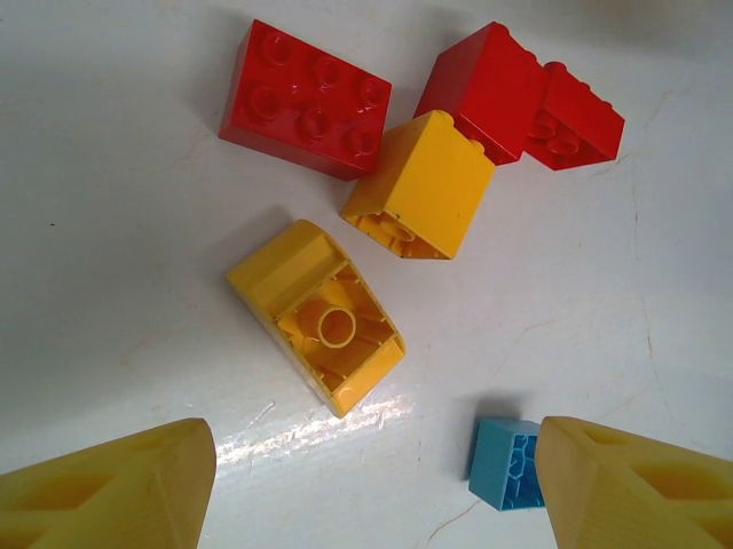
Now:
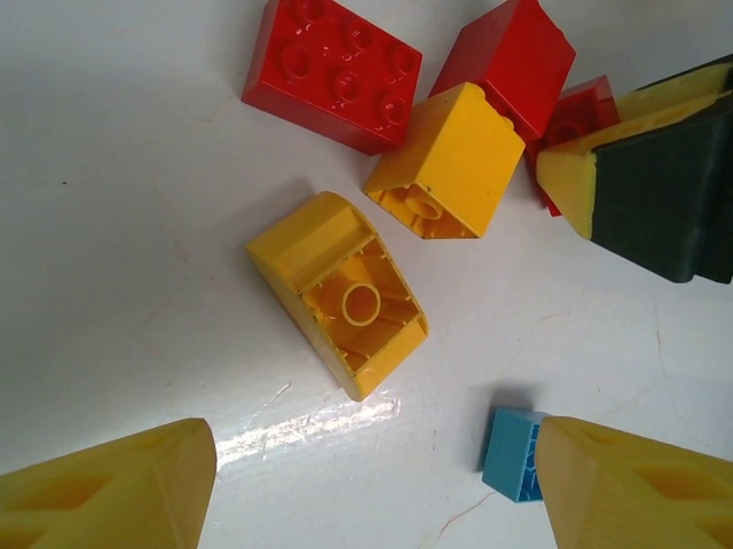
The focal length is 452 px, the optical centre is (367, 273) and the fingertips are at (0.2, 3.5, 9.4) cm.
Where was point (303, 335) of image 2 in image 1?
[284, 356]
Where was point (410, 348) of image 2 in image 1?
[388, 366]
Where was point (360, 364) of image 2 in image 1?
[337, 384]
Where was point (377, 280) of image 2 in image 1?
[354, 302]
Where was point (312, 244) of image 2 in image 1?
[286, 272]
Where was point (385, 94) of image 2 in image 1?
[354, 126]
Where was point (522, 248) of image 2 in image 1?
[504, 261]
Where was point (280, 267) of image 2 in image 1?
[256, 295]
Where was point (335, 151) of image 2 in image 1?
[312, 178]
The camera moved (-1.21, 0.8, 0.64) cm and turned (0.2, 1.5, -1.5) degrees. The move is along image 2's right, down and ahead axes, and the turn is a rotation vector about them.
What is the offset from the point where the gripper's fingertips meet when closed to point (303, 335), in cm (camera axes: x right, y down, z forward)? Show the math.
In image 1: (284, 356)
Lens distortion: small
Without the rotation = (284, 356) rotated by (-0.2, -1.5, 1.5) degrees = (269, 356)
Parallax in x = 269 - 303 = -34 px
Pixels from centre = 269 - 367 = -98 px
Depth = (focal length * move right - pixels from centre * move ahead) / parallax = (452 * (-1.21) - (-98) * 0.64) / (-34) = (-546.92 - (-62.72)) / (-34) = -484.2 / (-34) = 14.2 cm
Right of the camera = (x - centre x) * depth / focal length = (303 - 367) * 14.2 / 452 = -2.0 cm
Down from the camera = (y - centre y) * depth / focal length = (335 - 273) * 14.2 / 452 = 1.9 cm
From the fingertips = (right, down, depth) - fingertips = (-2.0, 1.9, 14.2) - (0.2, 3.5, 9.4) = (-2.2, -1.6, 4.8) cm
Would the fingertips close on that exact spot? no
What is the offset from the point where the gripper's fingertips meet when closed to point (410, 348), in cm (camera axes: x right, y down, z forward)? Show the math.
In image 1: (388, 366)
Lens distortion: small
Without the rotation = (388, 366) rotated by (-0.2, -1.5, 1.5) degrees = (374, 368)
Parallax in x = 374 - 410 = -36 px
Pixels from centre = 374 - 367 = 7 px
Depth = (focal length * move right - pixels from centre * move ahead) / parallax = (452 * (-1.21) - 7 * 0.64) / (-36) = (-546.92 - 4.48) / (-36) = -551.4 / (-36) = 15.3 cm
Right of the camera = (x - centre x) * depth / focal length = (410 - 367) * 15.3 / 452 = 1.5 cm
Down from the camera = (y - centre y) * depth / focal length = (348 - 273) * 15.3 / 452 = 2.5 cm
From the fingertips = (right, down, depth) - fingertips = (1.5, 2.5, 15.3) - (0.2, 3.5, 9.4) = (1.3, -1.0, 5.9) cm
Would the fingertips close on that exact spot? no
